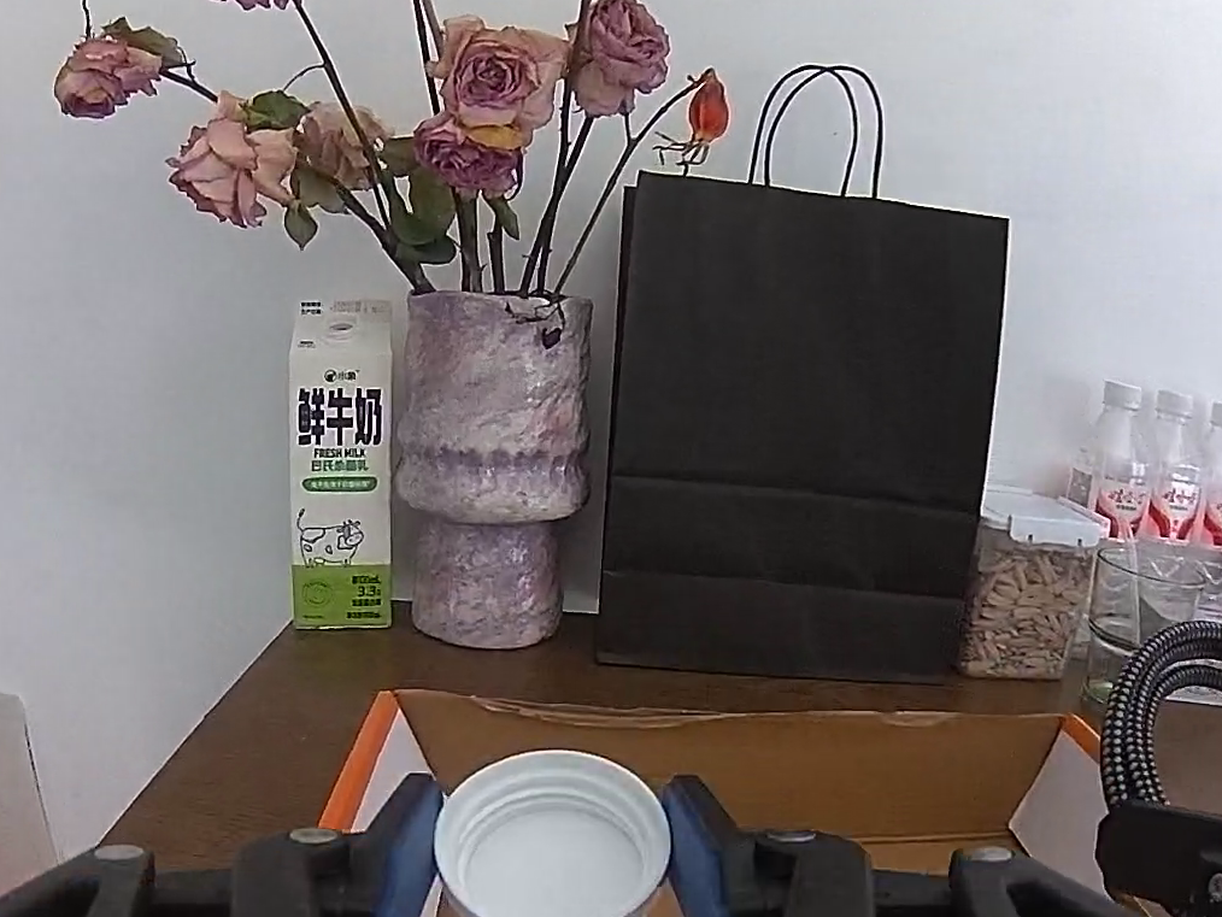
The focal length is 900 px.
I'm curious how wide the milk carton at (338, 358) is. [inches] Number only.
2.7
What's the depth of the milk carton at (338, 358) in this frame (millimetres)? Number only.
593
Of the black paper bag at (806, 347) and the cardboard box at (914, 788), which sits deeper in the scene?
black paper bag
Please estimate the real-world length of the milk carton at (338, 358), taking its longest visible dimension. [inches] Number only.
9.2
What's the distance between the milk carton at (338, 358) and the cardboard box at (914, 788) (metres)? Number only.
0.450
